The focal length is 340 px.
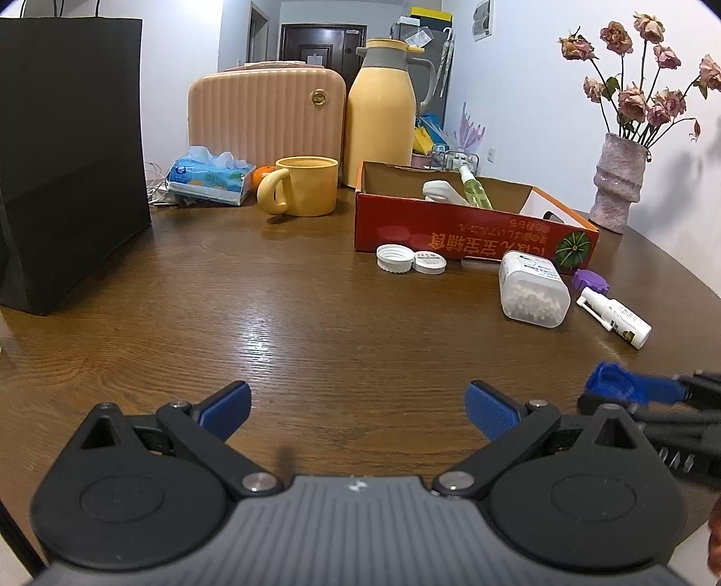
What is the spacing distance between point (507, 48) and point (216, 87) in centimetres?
185.7

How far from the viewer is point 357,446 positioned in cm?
18.1

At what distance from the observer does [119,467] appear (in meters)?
0.053

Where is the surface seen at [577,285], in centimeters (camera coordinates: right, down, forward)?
(27.7, -1.9, 36.5)

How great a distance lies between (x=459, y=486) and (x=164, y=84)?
318.1 centimetres

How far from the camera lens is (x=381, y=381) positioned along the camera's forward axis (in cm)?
22.5

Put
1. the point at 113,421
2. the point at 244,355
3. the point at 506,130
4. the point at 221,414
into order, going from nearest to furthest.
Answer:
1. the point at 113,421
2. the point at 221,414
3. the point at 244,355
4. the point at 506,130

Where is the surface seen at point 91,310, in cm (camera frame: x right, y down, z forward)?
(-26.6, 1.0, 25.6)

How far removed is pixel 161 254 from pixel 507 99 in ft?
6.521

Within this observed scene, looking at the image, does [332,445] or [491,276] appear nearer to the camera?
[332,445]

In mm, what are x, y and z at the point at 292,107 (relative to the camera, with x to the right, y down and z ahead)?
(-121, -350, 530)

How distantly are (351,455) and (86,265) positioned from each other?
376mm

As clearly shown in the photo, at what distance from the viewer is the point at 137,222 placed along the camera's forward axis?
15.90 inches

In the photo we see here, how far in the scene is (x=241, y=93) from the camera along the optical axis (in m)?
0.504

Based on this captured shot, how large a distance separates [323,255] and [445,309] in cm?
15.3

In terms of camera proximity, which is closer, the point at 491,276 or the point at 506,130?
the point at 491,276

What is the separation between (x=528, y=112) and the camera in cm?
137.1

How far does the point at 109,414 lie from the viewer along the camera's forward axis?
0.075m

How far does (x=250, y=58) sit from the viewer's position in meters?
2.961

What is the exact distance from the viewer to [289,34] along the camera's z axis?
3529 millimetres

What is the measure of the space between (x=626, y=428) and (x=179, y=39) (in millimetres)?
3220

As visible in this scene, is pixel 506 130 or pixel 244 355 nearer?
pixel 244 355

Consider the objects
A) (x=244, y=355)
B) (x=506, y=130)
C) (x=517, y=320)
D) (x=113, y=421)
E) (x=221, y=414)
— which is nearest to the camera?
(x=113, y=421)
